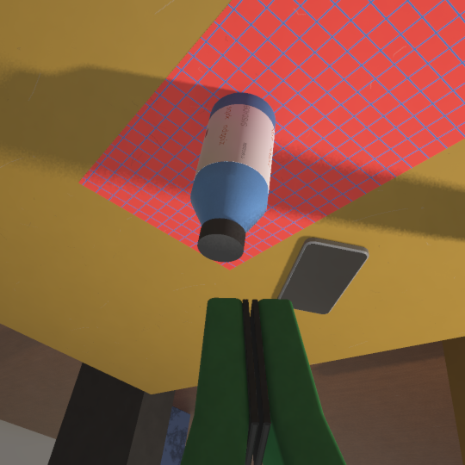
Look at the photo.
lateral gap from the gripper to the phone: Right 11.8 cm
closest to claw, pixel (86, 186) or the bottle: The bottle
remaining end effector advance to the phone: 30.2 cm
